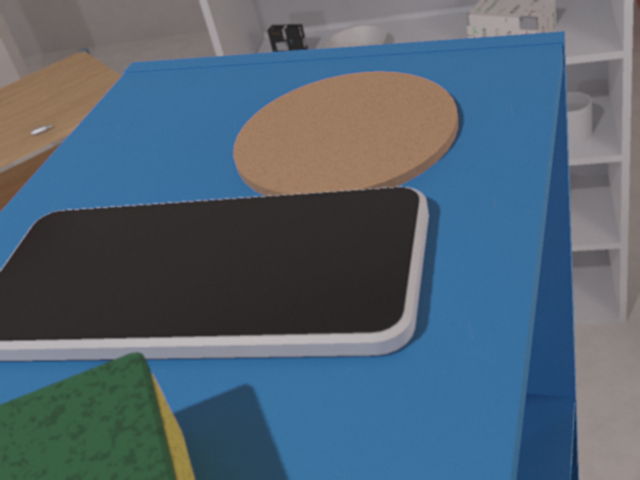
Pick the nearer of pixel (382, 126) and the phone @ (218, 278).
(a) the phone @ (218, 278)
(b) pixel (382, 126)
a
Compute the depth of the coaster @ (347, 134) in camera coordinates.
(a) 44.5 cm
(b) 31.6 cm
b
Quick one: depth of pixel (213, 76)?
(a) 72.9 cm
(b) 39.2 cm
b
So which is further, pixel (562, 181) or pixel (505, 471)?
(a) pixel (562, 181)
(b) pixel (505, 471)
a
